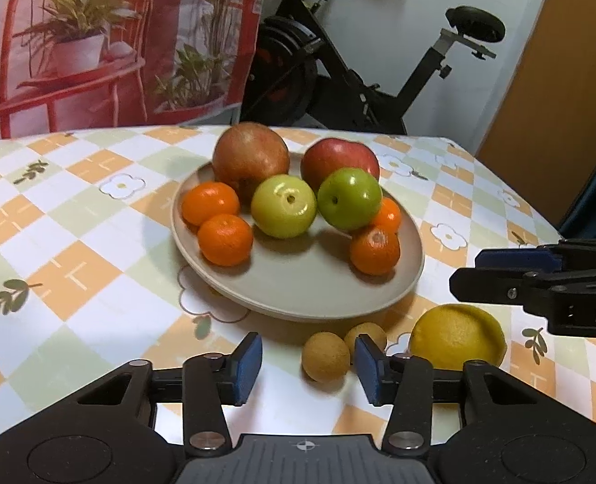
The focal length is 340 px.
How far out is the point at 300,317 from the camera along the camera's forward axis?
7.12 inches

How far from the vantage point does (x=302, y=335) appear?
20.3 cm

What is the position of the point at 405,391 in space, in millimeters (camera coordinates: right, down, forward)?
(28, 39, 79)

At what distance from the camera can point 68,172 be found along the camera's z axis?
277 mm

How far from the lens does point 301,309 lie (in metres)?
0.213

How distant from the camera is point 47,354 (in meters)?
0.149

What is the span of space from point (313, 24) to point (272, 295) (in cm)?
120.5

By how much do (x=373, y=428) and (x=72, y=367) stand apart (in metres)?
0.173

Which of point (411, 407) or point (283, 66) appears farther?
point (283, 66)

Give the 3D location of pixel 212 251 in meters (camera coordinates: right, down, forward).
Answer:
(-0.055, 0.005, 0.212)

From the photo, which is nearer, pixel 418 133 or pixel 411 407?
pixel 411 407

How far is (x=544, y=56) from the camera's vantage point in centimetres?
56.0

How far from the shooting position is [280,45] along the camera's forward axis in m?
1.146

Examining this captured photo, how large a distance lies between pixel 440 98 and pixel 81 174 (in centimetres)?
136.8

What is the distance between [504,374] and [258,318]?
153mm

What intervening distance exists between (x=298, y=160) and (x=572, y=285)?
0.265 m

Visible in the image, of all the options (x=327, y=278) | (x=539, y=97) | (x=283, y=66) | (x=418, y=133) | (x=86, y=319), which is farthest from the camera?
(x=418, y=133)

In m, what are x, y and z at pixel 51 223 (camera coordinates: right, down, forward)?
(-0.202, -0.018, 0.223)

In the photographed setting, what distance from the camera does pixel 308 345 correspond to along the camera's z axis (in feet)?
0.560

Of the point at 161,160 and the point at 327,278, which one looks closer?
the point at 327,278

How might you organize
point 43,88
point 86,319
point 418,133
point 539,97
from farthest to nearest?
point 418,133
point 539,97
point 43,88
point 86,319

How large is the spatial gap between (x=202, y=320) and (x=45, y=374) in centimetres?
10.5

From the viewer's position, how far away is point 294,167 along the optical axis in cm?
32.5
